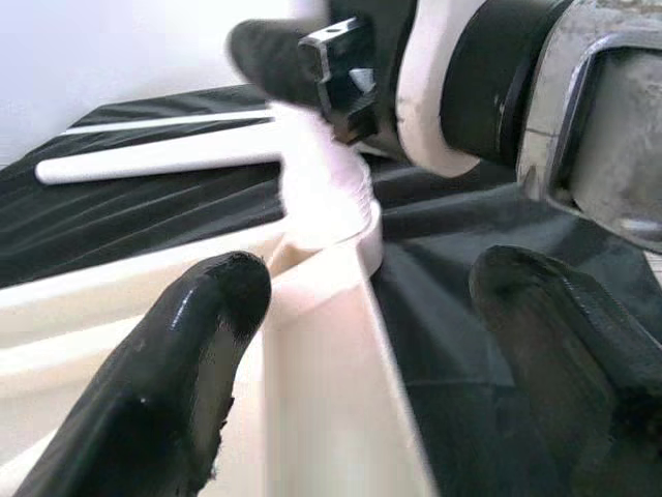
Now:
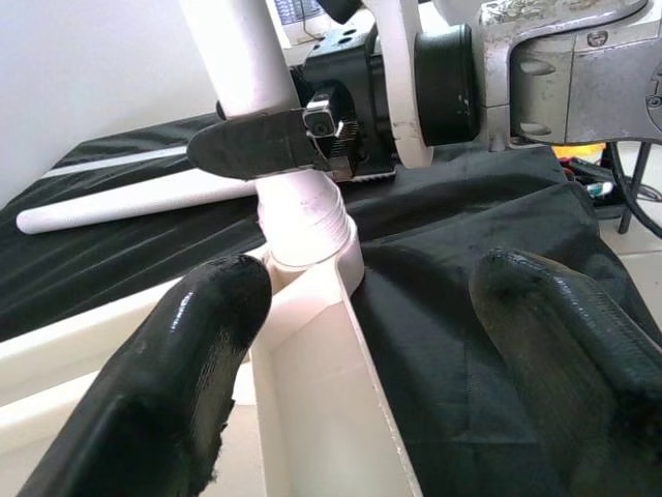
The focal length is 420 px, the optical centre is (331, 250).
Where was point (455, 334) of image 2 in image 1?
[477, 314]
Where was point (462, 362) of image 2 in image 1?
[484, 340]
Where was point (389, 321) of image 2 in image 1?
[412, 297]
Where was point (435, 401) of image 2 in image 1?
[456, 373]
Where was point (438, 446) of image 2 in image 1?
[456, 414]
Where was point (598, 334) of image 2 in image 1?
on the gripper
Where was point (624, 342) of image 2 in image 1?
on the gripper
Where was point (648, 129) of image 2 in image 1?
out of view
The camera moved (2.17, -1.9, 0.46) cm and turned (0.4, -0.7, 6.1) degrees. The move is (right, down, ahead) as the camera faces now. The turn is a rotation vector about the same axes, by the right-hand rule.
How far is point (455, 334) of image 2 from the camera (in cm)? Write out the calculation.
In image 1: (477, 314)
Lens distortion: small
Without the rotation = (477, 314) rotated by (-0.4, 0.7, -6.1) degrees = (489, 301)
Shift in x = 489 - 455 = 34 px
Pixels from centre = 489 - 331 = 158 px
Depth = (focal length * move right - pixels from centre * move ahead) / shift = (420 * 2.17 - 158 * 0.46) / 34 = (911.4 - 72.68) / 34 = 838.72 / 34 = 24.7 cm
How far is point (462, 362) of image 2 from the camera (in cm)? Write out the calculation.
In image 1: (484, 340)
Lens distortion: small
Without the rotation = (484, 340) rotated by (-0.4, 0.7, -6.1) degrees = (499, 326)
Shift in x = 499 - 462 = 37 px
Pixels from centre = 499 - 331 = 168 px
Depth = (focal length * move right - pixels from centre * move ahead) / shift = (420 * 2.17 - 168 * 0.46) / 37 = (911.4 - 77.28) / 37 = 834.12 / 37 = 22.5 cm
